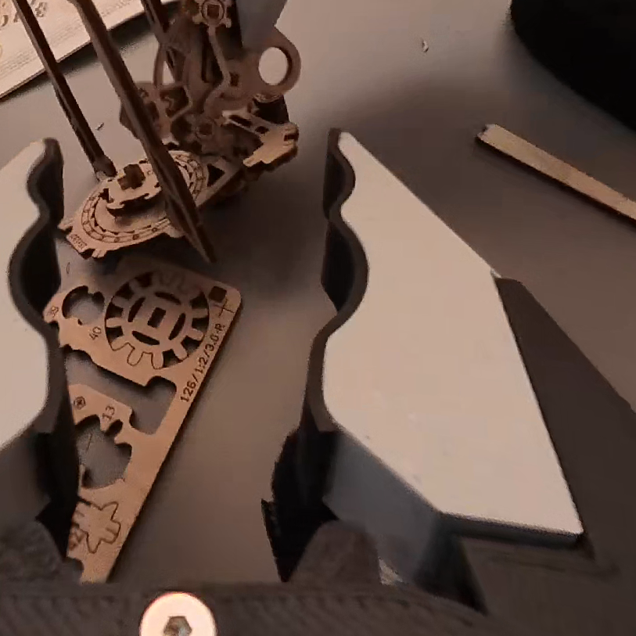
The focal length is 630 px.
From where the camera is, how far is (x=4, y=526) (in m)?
0.070

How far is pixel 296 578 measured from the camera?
0.064m

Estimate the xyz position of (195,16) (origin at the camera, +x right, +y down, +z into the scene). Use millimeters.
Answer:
(-30, -74, 141)

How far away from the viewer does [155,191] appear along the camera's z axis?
169 millimetres

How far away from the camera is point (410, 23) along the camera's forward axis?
0.236 metres

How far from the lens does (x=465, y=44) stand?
23.1cm

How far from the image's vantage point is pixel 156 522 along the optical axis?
6.31 inches

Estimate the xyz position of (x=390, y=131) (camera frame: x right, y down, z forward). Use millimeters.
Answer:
(24, -65, 213)

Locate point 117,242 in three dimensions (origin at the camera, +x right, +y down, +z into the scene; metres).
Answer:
(-0.057, -0.022, 0.170)

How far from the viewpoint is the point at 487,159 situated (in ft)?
0.686

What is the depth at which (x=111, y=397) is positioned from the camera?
171 millimetres

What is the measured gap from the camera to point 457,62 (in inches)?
8.96
